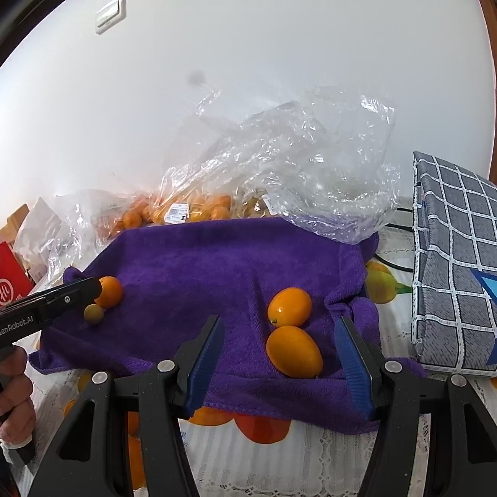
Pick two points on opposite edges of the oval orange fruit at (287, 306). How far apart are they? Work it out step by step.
Real size ~ 3.4 cm
Edge pixels: (268, 307), (311, 306)
Size in the image = sqrt((311 - 268)**2 + (307 - 306)**2) = 43 px
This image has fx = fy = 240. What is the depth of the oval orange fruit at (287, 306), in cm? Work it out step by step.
Depth = focal length * real size / size in the image = 240 * 3.4 / 43 = 19.0 cm
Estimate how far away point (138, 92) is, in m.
0.32
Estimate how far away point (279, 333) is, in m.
0.15
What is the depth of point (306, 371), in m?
0.14
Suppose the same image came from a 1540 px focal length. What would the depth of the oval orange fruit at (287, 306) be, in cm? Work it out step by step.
Depth = focal length * real size / size in the image = 1540 * 3.4 / 43 = 121.8 cm
